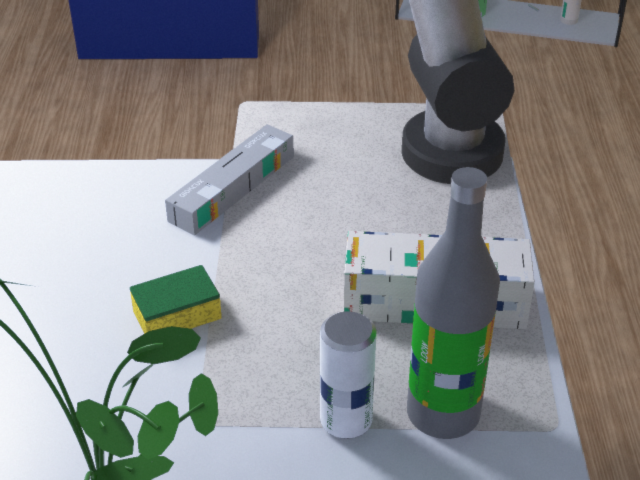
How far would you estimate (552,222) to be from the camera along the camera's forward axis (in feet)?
8.205

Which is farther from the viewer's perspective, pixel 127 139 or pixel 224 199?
pixel 127 139

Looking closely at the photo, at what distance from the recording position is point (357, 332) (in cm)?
103.8

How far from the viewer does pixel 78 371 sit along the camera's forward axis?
1182mm

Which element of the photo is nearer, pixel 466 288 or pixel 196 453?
pixel 466 288

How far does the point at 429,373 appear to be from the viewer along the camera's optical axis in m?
1.059

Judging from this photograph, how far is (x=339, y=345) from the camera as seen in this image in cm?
102.6

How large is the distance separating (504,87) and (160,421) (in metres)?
0.749

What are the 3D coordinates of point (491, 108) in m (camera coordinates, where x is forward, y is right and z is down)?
(1.367, 0.212, -0.162)

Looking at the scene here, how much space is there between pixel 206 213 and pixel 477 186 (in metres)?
0.496

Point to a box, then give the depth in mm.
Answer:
(229, 179), 1374 mm

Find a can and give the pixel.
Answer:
(347,374)

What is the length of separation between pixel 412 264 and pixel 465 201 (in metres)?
0.267

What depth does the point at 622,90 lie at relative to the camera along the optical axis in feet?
9.546

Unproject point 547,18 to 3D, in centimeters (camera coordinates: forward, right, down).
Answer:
(317.9, 65.3, -63.5)

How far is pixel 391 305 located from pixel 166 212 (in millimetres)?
319

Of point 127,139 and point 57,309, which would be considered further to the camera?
point 127,139

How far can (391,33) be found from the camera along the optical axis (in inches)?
123.24

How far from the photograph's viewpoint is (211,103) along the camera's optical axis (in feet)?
9.395
